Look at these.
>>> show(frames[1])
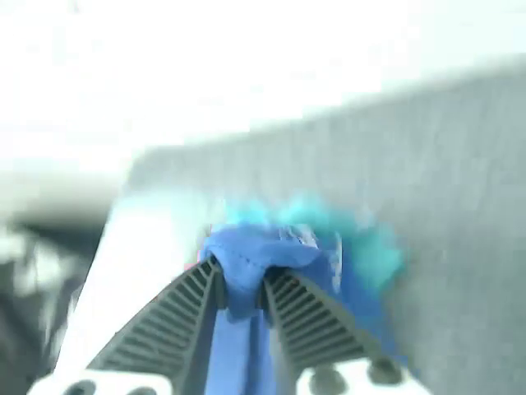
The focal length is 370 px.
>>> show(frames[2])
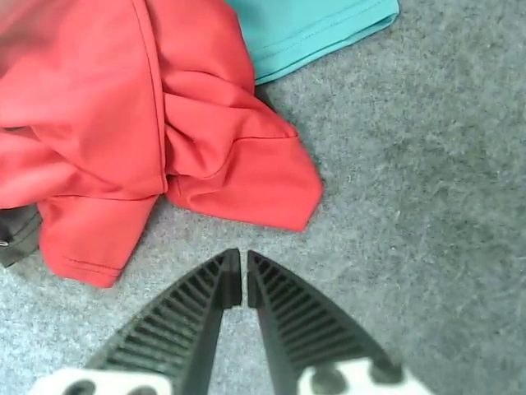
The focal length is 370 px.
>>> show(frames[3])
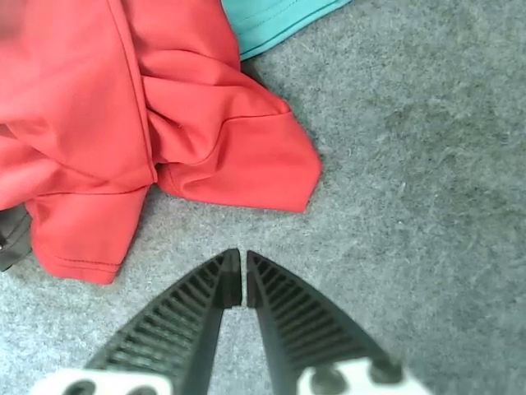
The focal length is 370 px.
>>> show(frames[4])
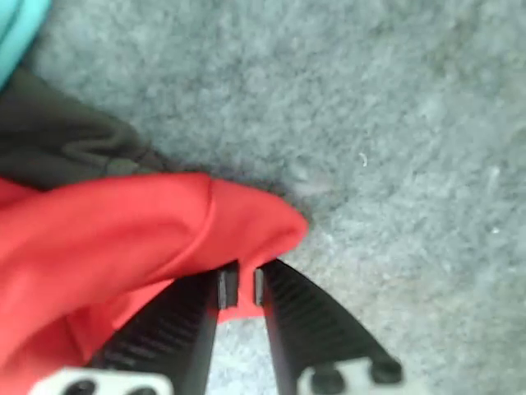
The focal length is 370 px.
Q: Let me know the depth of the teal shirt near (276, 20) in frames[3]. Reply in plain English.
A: About 23.7 centimetres from the camera.
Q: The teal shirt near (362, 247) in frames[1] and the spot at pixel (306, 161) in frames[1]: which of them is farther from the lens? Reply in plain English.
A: The spot at pixel (306, 161) in frames[1] is further.
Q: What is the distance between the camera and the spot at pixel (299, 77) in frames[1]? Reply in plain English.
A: About 49.0 centimetres.
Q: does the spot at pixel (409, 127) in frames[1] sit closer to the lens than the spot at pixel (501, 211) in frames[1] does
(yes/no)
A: no
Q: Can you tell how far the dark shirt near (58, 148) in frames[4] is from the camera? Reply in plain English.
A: It's about 9.2 centimetres away.
